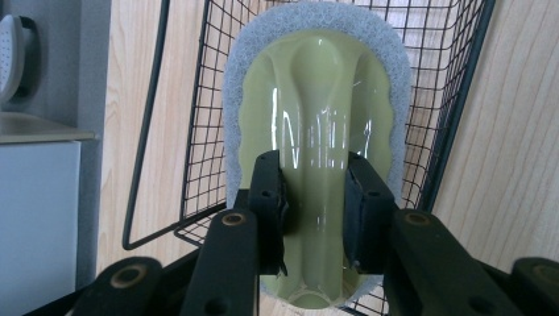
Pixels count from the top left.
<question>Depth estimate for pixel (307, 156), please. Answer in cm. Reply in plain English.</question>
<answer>8.8cm.</answer>
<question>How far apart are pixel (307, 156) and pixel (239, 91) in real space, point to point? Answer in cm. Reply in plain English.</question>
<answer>5.2cm or so.</answer>
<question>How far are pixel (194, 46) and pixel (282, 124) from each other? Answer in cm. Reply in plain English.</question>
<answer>They're about 22.4cm apart.</answer>
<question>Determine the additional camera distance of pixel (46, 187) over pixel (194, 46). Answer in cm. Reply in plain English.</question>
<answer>Around 82.3cm deeper.</answer>
